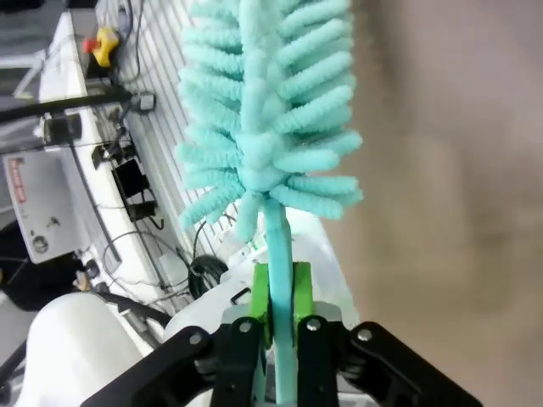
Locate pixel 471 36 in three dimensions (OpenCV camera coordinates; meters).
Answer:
(0.144, -0.125, 0.161)

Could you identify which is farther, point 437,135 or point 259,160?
point 437,135

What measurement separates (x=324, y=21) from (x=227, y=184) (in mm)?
73

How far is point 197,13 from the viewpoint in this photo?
0.332ft

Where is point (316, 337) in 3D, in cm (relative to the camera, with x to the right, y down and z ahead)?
(1.4, 4.1, 9.2)

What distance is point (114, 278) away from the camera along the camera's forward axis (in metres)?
0.798

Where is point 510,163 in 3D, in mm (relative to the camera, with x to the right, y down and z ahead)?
(173, -33, 172)

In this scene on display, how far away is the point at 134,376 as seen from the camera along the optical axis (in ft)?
0.246

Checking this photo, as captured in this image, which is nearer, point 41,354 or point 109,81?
point 41,354

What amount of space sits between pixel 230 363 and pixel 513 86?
0.777 feet

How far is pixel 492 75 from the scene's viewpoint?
16.2cm

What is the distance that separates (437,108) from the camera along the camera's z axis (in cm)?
19.7

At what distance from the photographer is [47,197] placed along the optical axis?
768 millimetres

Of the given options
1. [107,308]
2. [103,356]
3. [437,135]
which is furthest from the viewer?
[107,308]

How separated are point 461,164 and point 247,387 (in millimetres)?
210

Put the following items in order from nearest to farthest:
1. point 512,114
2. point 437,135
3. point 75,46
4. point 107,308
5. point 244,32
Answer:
point 244,32 < point 512,114 < point 437,135 < point 107,308 < point 75,46

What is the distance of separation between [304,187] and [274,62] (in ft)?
0.151

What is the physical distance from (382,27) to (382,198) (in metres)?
0.142

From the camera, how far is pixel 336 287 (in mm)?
458

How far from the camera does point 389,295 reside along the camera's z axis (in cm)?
26.5

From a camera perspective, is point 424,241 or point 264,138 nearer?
point 264,138

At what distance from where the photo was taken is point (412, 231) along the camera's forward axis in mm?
236

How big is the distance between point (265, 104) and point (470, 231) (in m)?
0.198
